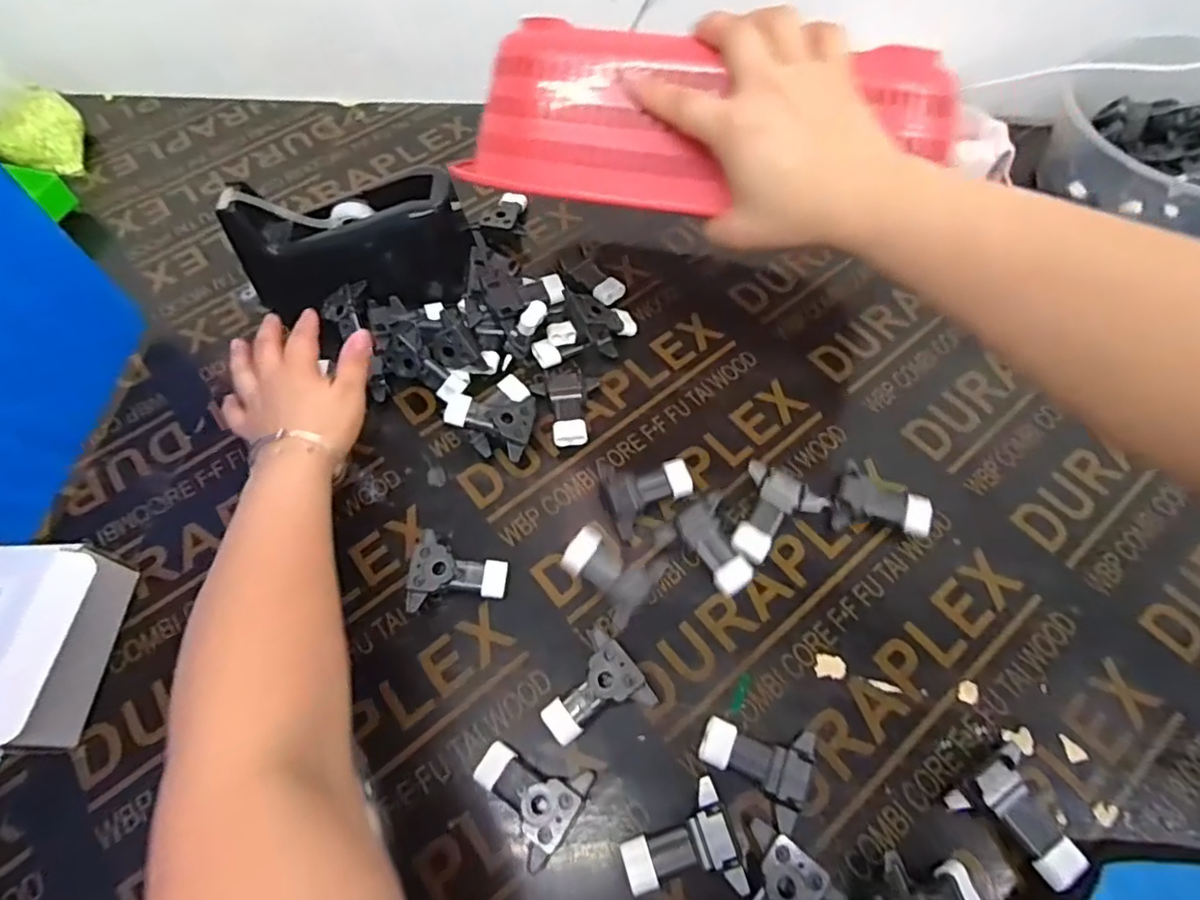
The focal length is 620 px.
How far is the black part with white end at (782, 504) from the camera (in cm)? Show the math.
Endpoints: (795, 476), (742, 555)
True span: about 6.9 cm
Span in the image = sqrt((795 - 742)^2 + (555 - 476)^2) = 95 px
Depth = focal length * true span / span in the image = 620 * 6.9 / 95 = 45.0 cm
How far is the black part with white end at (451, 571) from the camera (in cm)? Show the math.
Endpoints: (408, 571), (509, 571)
True span: about 7.1 cm
Span in the image = 509 - 408 = 101 px
Depth = focal length * true span / span in the image = 620 * 7.1 / 101 = 43.6 cm
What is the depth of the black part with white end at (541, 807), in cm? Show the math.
Endpoints: (588, 771), (531, 873)
True span: about 7.0 cm
Span in the image = sqrt((588 - 531)^2 + (873 - 771)^2) = 117 px
Depth = focal length * true span / span in the image = 620 * 7.0 / 117 = 37.1 cm
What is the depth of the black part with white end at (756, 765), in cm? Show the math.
Endpoints: (698, 757), (811, 776)
True span: about 7.0 cm
Span in the image = sqrt((811 - 698)^2 + (776 - 757)^2) = 115 px
Depth = focal length * true span / span in the image = 620 * 7.0 / 115 = 37.7 cm
